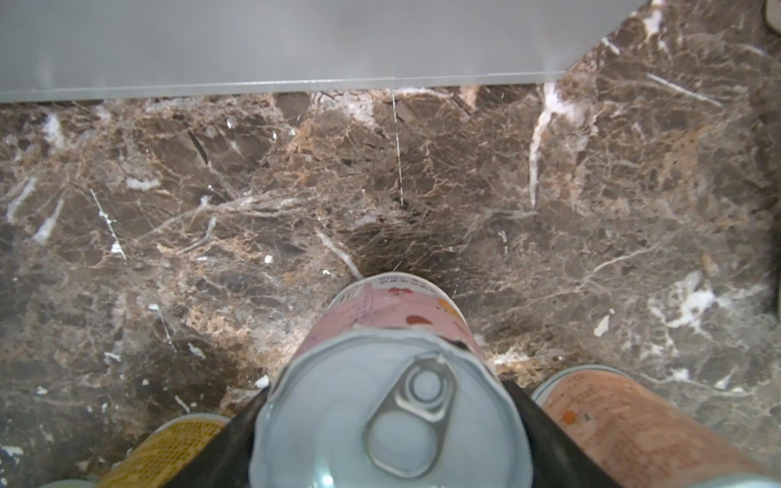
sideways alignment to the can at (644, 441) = right 3.5 inches
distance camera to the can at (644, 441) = 3.8 inches
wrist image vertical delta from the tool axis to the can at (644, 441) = down 0.6 inches
